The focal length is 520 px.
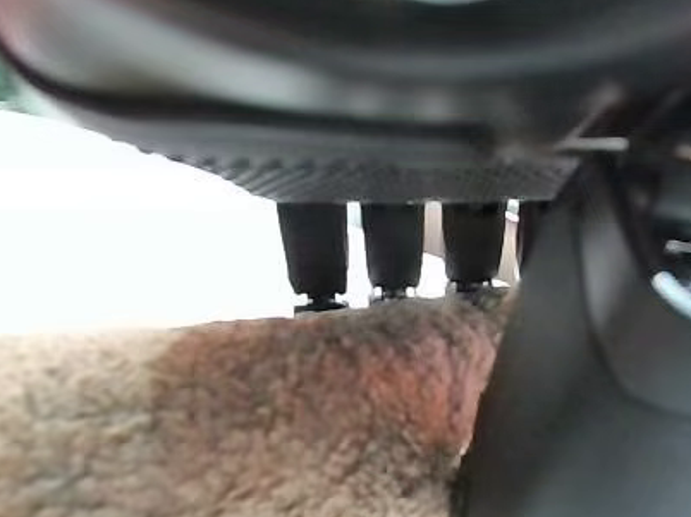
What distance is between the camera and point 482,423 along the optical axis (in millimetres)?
84

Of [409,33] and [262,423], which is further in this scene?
[262,423]

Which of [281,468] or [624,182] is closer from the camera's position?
[624,182]

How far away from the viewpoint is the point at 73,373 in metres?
0.10

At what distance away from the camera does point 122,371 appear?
0.10 meters

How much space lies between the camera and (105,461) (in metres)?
0.10

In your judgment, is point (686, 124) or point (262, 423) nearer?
point (686, 124)

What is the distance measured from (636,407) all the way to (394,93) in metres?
0.05

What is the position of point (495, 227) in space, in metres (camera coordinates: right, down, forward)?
(0.035, -0.007, 0.122)

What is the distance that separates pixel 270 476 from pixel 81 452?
3.1 cm

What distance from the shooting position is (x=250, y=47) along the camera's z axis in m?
0.06

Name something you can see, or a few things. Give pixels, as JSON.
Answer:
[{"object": "cloth", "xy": [174, 459]}]

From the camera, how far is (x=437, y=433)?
0.338 ft

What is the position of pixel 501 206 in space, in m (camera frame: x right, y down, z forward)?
(0.036, -0.012, 0.118)

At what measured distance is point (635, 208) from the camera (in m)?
0.06

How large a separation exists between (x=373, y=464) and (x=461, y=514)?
0.065 ft

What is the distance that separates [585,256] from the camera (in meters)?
0.06

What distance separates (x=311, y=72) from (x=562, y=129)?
0.094 ft
